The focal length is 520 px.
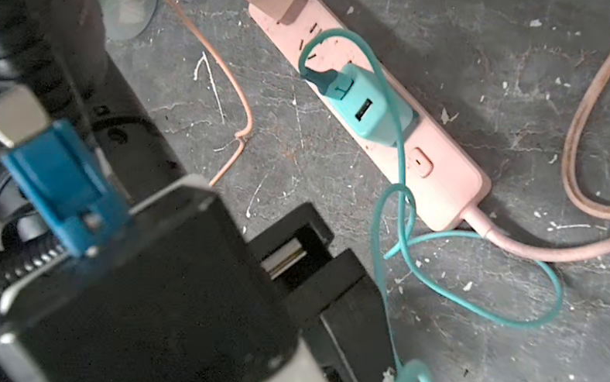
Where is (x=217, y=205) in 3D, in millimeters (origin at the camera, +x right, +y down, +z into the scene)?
(-13, 2, 80)

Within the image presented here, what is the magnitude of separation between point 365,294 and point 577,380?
0.628 ft

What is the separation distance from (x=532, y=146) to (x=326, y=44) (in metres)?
0.15

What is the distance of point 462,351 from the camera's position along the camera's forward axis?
32.4 centimetres

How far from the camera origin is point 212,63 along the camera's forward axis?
47.5cm

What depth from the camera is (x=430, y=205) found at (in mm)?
314

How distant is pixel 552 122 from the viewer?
301mm

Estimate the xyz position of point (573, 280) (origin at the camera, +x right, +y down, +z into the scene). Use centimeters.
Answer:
(15.7, 4.9, 28.8)

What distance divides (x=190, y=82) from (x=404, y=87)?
0.22 meters

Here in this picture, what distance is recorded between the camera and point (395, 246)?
0.36 meters

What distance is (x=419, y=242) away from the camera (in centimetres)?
34.5

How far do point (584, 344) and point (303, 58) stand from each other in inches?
9.88

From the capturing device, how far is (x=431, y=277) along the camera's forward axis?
1.114ft

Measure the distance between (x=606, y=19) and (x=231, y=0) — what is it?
0.999ft

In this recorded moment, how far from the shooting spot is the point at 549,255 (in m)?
0.29

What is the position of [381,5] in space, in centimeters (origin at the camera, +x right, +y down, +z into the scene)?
(5.7, -12.5, 37.7)

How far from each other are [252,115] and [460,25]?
18.3 cm

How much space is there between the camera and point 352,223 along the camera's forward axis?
0.38 metres
